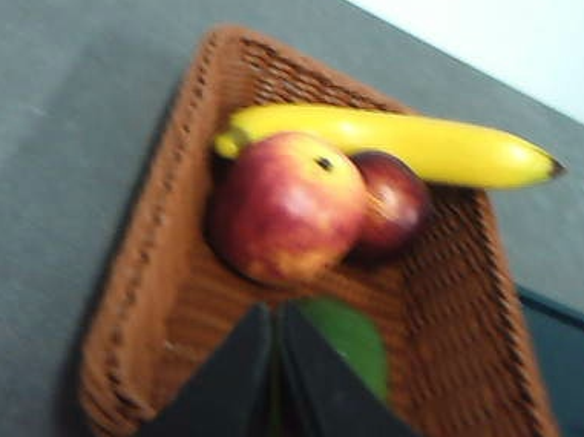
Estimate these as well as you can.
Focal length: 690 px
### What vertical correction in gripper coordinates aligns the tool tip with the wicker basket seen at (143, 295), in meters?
Down by 0.061 m.

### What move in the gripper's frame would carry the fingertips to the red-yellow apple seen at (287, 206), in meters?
Right by 0.004 m, down by 0.058 m and forward by 0.177 m.

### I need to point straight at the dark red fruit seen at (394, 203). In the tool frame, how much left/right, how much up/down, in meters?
Right by 0.061 m and down by 0.079 m.

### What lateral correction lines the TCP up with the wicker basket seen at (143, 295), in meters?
Left by 0.048 m.

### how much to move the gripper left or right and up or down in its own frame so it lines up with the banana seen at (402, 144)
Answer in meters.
Right by 0.072 m and down by 0.064 m.

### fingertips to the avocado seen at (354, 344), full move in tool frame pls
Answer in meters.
Right by 0.029 m, down by 0.090 m and forward by 0.119 m.

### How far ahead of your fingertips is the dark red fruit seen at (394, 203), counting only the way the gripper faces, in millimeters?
226 mm.

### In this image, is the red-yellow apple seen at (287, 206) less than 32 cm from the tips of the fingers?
Yes.

